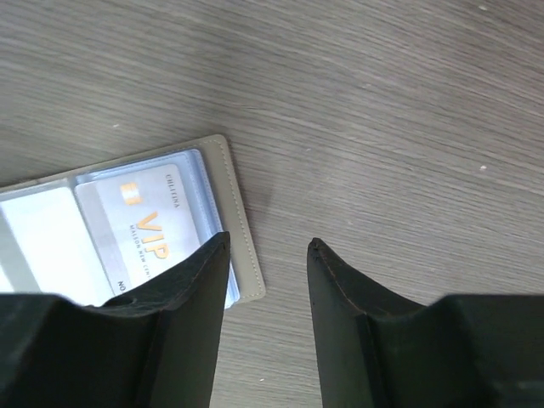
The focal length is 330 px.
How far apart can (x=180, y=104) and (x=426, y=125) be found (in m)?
0.142

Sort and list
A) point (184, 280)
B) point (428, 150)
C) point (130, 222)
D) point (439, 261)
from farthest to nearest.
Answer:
point (439, 261), point (428, 150), point (130, 222), point (184, 280)

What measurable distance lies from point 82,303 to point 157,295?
0.143m

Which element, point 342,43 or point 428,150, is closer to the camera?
point 342,43

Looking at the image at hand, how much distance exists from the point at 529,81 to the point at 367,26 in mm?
107

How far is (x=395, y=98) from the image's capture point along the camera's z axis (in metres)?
0.191

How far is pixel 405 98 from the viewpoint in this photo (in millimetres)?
191

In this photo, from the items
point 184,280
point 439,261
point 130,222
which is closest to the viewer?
point 184,280

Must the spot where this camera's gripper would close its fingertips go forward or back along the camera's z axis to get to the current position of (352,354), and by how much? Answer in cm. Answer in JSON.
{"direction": "back", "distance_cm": 8.6}

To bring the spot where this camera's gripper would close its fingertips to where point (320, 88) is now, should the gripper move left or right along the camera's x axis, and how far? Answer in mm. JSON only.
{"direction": "right", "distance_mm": 29}

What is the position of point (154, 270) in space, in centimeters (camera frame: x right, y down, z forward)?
(-6.6, 3.7, 18.5)

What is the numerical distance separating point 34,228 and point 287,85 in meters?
0.157

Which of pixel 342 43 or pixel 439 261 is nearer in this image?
pixel 342 43

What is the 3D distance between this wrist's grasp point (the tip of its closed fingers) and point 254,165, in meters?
0.059

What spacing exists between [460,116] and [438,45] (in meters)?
0.044

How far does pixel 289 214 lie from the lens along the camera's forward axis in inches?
7.94

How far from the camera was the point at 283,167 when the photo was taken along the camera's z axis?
194 millimetres

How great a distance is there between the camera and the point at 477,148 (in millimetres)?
204

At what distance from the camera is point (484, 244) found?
223mm

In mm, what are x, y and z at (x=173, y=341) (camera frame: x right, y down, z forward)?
(-19, 27, 65)

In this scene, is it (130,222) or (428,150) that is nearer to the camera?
(130,222)

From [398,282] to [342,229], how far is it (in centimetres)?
5.8

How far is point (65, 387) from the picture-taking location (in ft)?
0.123

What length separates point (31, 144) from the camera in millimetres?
175

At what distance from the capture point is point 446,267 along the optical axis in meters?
0.225

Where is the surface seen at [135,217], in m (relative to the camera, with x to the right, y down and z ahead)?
(-0.073, 0.007, 0.176)

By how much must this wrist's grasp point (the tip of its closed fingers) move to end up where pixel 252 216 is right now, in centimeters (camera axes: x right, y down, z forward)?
(-0.9, -1.0, 5.0)
